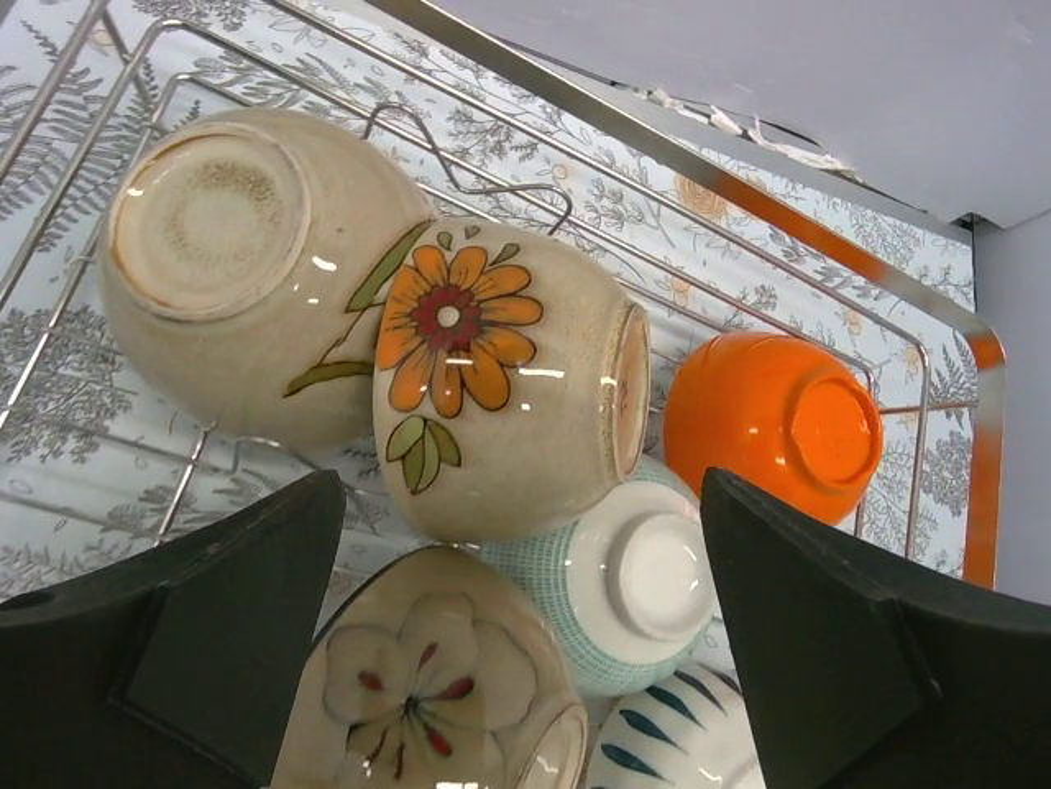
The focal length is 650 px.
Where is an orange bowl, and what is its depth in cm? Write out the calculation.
Position in the image: (767, 410)
Opposite edges: (668, 395), (880, 447)
Size in the image = sqrt((880 - 668)^2 + (447 - 395)^2) = 218 px
Real size: about 10.1 cm
Depth = focal length * real size / size in the image = 650 * 10.1 / 218 = 30.1 cm
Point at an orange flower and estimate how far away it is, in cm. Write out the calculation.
Position in the image: (447, 337)
Opposite edges: (458, 252), (458, 411)
Size in the image = 411 - 252 = 159 px
Real size: about 4.8 cm
Depth = focal length * real size / size in the image = 650 * 4.8 / 159 = 19.6 cm
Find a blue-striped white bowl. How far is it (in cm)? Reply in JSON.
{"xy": [680, 732], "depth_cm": 25.8}
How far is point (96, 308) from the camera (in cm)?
25.9
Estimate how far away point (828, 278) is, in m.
0.43
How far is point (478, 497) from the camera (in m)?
0.19
